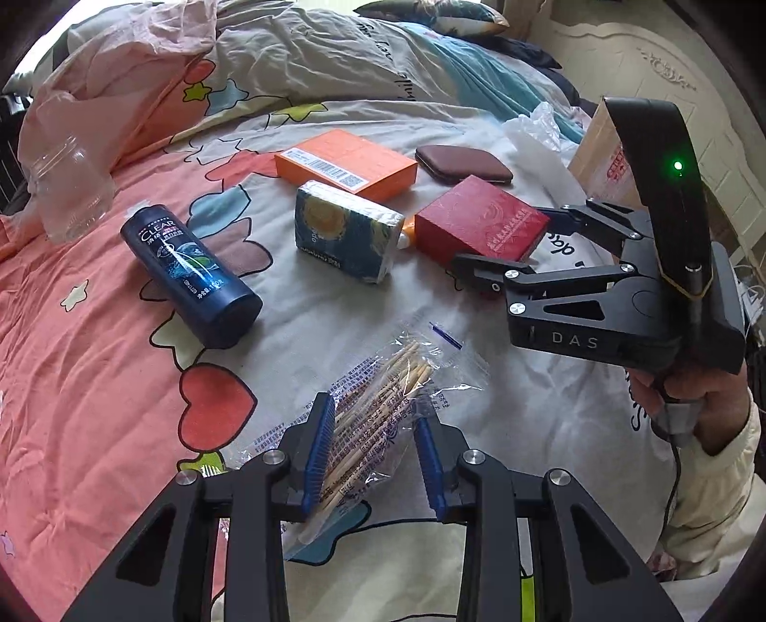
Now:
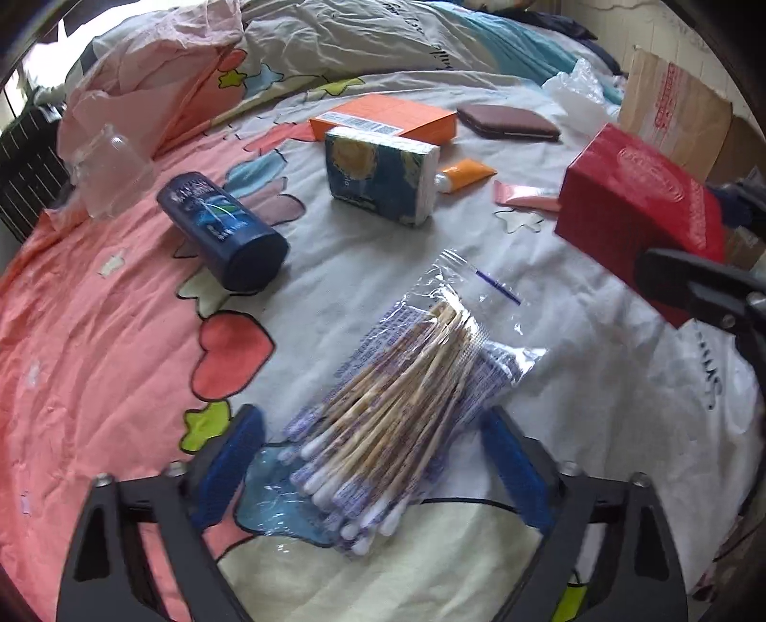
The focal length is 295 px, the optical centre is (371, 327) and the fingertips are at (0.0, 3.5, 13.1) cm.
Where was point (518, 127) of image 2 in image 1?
[474, 172]
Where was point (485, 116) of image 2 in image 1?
[443, 160]
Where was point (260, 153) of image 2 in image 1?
[223, 186]
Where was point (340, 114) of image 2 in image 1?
[306, 153]
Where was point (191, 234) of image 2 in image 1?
[163, 282]
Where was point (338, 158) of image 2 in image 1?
[309, 217]
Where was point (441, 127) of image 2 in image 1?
[402, 178]
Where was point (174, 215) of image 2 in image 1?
[141, 254]
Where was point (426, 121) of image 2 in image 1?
[389, 172]
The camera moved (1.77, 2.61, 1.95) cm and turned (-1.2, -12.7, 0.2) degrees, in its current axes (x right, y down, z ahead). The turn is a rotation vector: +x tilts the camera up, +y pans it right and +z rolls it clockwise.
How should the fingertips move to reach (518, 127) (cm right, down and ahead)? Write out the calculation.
Match in image 1: (474, 172)
Lens distortion: too large to triangulate
Estimated depth ≈ 19.8 cm
Right of the camera ≈ 13.4 cm
Down from the camera ≈ -18.4 cm
Offset = (right, down, depth) - fingertips = (13.4, -18.4, 19.8) - (0.0, 3.5, 13.1) = (13.4, -21.9, 6.7) cm
If I closed now, would that point be between the fingertips? no
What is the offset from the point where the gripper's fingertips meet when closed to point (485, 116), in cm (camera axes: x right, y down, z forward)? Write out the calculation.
Match in image 1: (443, 160)
Lens distortion: too large to triangulate
Estimated depth ≈ 20.5 cm
Right of the camera ≈ 10.5 cm
Down from the camera ≈ -19.5 cm
Offset = (right, down, depth) - fingertips = (10.5, -19.5, 20.5) - (0.0, 3.5, 13.1) = (10.5, -23.0, 7.4) cm
If I closed now, would that point be between the fingertips? no
